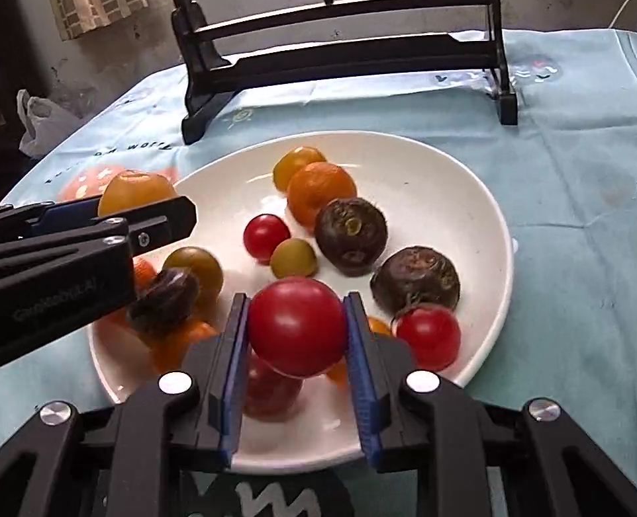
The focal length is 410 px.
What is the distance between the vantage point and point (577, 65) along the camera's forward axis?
0.373m

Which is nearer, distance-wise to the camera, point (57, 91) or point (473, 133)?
point (473, 133)

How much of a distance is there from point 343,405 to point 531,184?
0.209 metres

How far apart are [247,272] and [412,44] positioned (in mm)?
290

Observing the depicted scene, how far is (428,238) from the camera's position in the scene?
25.1 cm

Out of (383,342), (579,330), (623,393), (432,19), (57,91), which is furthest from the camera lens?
(57,91)

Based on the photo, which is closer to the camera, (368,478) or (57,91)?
(368,478)

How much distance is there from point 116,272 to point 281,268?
0.148 meters

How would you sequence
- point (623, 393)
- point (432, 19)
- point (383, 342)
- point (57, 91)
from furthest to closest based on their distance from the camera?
1. point (57, 91)
2. point (432, 19)
3. point (623, 393)
4. point (383, 342)

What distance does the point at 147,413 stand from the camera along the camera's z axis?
0.069m

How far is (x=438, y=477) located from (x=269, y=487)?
0.459 feet

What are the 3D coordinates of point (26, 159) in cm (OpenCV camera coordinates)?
(-114.8, -35.3, 126.4)

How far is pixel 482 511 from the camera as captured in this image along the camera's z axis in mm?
50

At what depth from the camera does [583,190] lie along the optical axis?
24.4 centimetres

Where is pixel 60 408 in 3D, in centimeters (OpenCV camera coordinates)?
(-5.0, 3.2, 6.6)

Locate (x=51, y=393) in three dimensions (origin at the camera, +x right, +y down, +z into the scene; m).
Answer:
(-0.178, 0.099, 0.224)

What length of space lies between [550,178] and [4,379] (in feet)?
1.448

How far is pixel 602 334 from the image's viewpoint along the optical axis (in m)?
0.175

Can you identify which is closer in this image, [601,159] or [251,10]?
[601,159]

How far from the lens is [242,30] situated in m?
0.394

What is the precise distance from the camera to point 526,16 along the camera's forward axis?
0.776 m

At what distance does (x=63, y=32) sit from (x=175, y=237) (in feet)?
4.112

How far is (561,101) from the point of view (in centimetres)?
32.7
